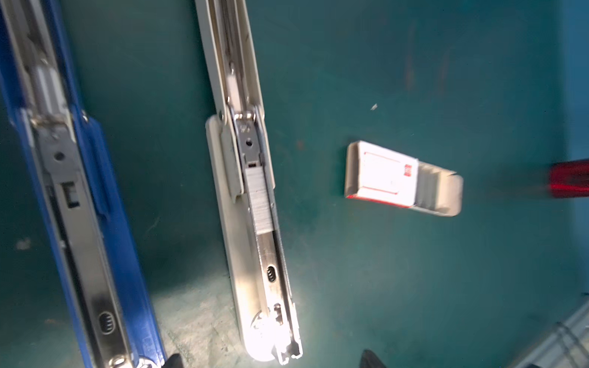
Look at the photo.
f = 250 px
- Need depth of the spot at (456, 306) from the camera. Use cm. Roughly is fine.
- 27 cm.
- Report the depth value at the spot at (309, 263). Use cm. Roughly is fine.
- 18 cm.
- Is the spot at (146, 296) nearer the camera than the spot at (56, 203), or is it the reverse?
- The spot at (56, 203).
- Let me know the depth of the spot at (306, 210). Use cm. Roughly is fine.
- 19 cm.
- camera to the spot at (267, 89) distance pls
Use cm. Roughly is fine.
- 18 cm.
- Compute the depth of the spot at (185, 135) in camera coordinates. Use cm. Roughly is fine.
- 15 cm.
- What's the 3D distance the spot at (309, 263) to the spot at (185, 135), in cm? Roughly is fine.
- 12 cm.
